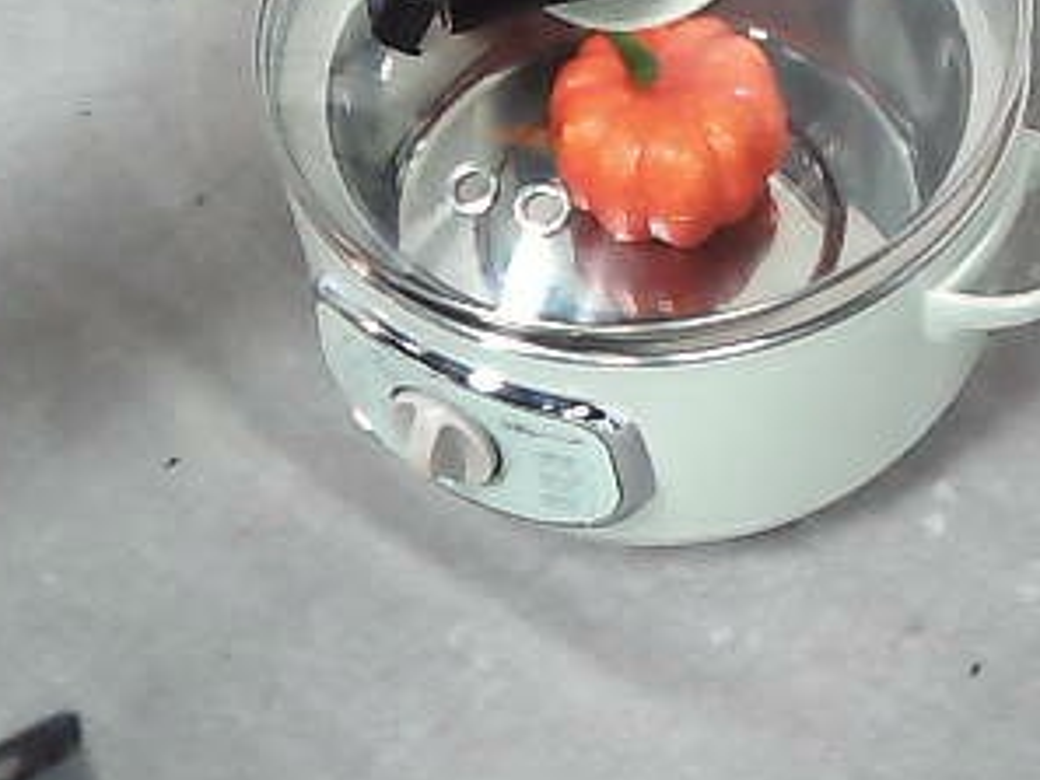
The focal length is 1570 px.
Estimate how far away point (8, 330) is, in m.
0.616
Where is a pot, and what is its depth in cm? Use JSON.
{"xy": [611, 390], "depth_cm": 44.9}
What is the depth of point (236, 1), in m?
0.698
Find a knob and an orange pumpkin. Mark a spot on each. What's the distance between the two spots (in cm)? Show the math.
Knob: at (439, 438), depth: about 47.3 cm
Orange pumpkin: at (667, 117), depth: about 51.2 cm
Gap across the image: about 12.5 cm
Depth gap = 51.2 - 47.3 = 3.9 cm
Total distance = sqrt(gap across the image^2 + depth gap^2) = sqrt(12.5^2 + 3.9^2) = 13.1 cm
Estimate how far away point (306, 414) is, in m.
0.592
